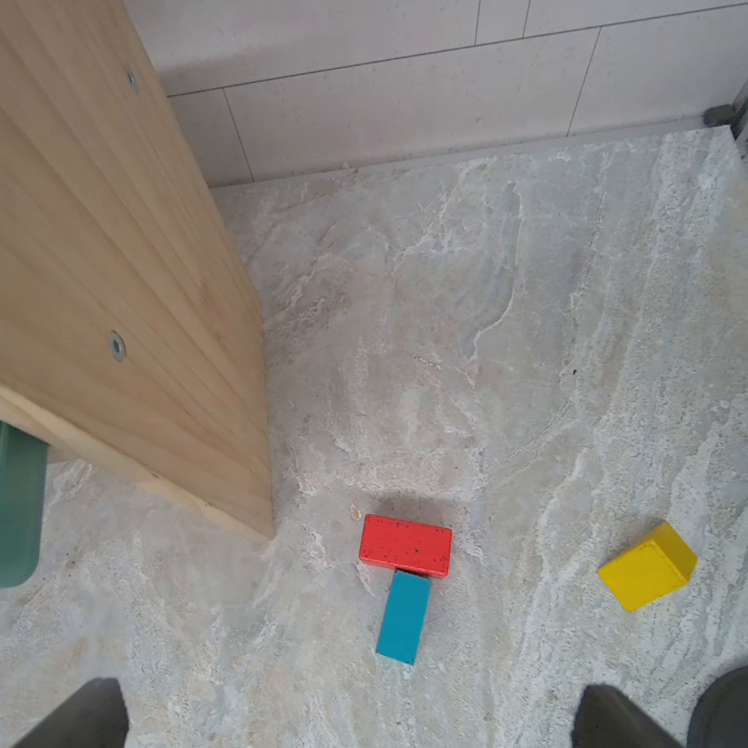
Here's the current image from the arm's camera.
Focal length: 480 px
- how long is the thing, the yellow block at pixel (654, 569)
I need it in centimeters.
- 5.4 cm
